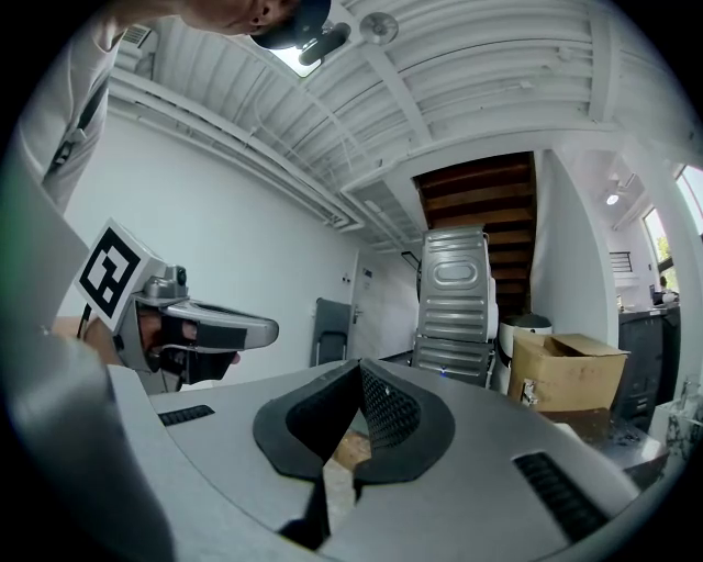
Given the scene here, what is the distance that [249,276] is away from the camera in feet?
4.908

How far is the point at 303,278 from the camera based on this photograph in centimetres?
200.4

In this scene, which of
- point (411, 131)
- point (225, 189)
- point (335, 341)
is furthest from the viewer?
point (335, 341)

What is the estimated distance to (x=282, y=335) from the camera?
1735 millimetres

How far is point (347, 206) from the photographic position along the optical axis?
6.510ft

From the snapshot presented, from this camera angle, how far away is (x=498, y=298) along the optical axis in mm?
2123

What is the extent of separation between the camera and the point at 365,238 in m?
3.006

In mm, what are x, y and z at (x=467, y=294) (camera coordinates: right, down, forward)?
(716, 94, 956)

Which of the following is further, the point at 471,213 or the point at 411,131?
the point at 471,213

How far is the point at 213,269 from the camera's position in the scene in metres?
1.224

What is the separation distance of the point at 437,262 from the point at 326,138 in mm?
1571

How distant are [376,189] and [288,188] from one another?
1.097m

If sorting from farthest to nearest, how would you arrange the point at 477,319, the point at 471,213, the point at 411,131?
the point at 471,213 > the point at 411,131 > the point at 477,319

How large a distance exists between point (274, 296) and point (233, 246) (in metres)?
0.668

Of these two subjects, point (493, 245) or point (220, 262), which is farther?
point (493, 245)

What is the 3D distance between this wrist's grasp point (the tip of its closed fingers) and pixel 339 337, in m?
2.217

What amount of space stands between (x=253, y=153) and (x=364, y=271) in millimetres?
2364

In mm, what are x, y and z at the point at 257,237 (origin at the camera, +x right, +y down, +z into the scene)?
(-1045, -449, 1566)

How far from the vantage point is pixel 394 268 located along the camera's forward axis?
12.928 ft

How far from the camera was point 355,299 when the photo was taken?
9.111ft

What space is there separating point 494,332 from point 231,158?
8.416 ft

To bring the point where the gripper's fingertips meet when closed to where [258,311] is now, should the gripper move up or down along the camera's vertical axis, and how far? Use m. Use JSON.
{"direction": "down", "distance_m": 0.267}

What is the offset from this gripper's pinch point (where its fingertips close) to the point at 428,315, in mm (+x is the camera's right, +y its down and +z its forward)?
(505, 192, 972)

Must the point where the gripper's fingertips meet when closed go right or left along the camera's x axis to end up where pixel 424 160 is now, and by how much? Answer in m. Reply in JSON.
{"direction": "right", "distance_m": 0.605}

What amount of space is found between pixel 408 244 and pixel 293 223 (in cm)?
197.9

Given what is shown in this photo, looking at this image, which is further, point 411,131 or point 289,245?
point 289,245

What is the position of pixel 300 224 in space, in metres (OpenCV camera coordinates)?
(-0.717, -0.711, 1.990)
